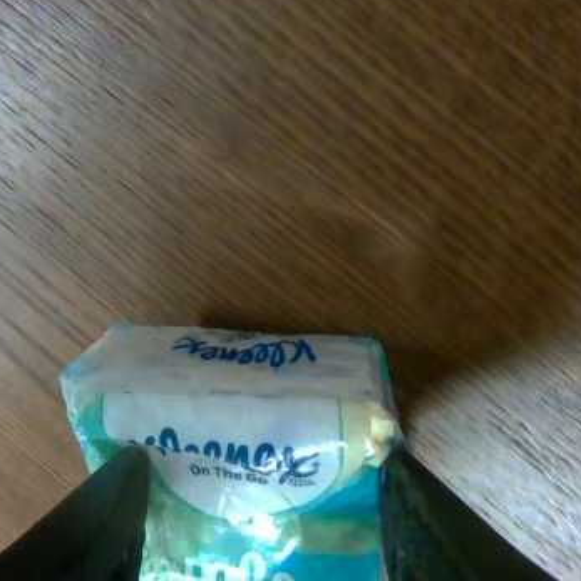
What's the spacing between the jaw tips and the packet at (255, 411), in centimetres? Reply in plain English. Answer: The separation between the fingertips and the packet at (255, 411) measures 2.1 centimetres.
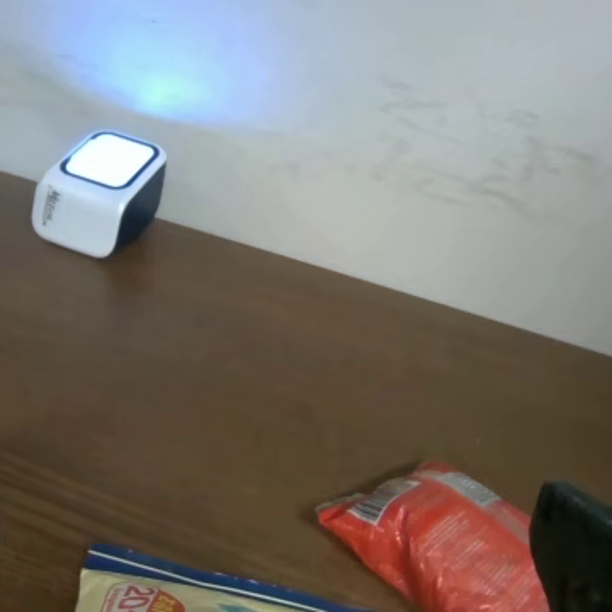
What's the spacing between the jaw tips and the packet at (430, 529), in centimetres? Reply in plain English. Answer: The separation between the fingertips and the packet at (430, 529) measures 21.9 centimetres.
